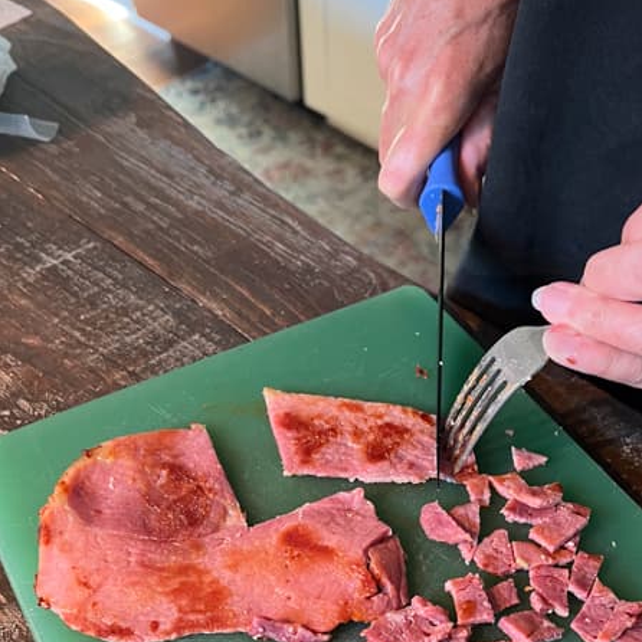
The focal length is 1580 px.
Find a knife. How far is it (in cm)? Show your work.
Pixel: (438, 222)
Opposite edges: (438, 487), (458, 136)
Size in the image = sqrt((458 - 438)^2 + (487 - 136)^2) = 352 px
Real size ≈ 18.0 cm
Distance = focal length * real size / size in the image = 1580 * 18.0 / 352 = 80.8 cm
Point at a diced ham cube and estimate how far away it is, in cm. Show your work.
Pixel: (409, 626)
Opposite edges: (362, 635), (449, 618)
Size in the image = sqrt((449 - 362)^2 + (635 - 618)^2) = 89 px
Real size ≈ 4.0 cm
Distance = focal length * real size / size in the image = 1580 * 4.0 / 89 = 71.0 cm
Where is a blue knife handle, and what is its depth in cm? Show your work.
Pixel: (442, 187)
Opposite edges: (433, 232), (458, 134)
Size in the image = sqrt((458 - 433)^2 + (232 - 134)^2) = 101 px
Real size ≈ 5.2 cm
Distance = focal length * real size / size in the image = 1580 * 5.2 / 101 = 81.3 cm
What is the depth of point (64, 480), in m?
0.734
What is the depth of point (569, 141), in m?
0.826
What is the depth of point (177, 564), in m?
0.713
